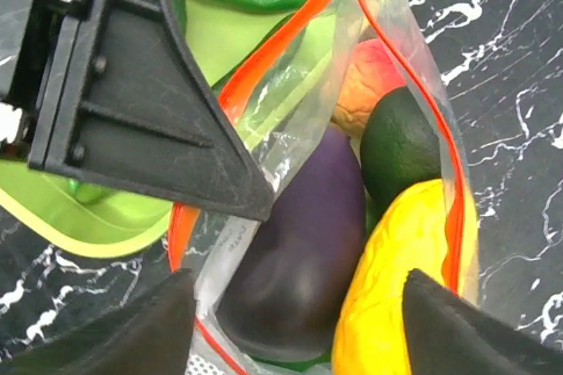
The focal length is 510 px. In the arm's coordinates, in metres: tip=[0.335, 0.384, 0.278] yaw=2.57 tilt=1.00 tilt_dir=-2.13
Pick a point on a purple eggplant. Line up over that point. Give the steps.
Purple eggplant: pixel (298, 243)
Where the gripper would land: (287, 272)
Gap right in the picture ≈ 0.005 m
Gap up in the picture ≈ 0.012 m
Picture right, in the arm's axes = (cos(yaw), sin(yaw)) = (cos(2.57), sin(2.57)) = (-0.841, 0.541)
Picture up, in the arm's axes = (-sin(yaw), cos(yaw)) = (-0.541, -0.841)
Move = gap right × picture right + gap up × picture up = 0.005 × (-0.841, 0.541) + 0.012 × (-0.541, -0.841) = (-0.011, -0.007) m
Target = tip + move = (0.335, 0.384) + (-0.011, -0.007) = (0.324, 0.377) m
Length of the move = √((-0.011)² + (-0.007)²) = 0.013 m
Lined up before the move (within 0.02 m)? 0.013 < 0.02, so yes
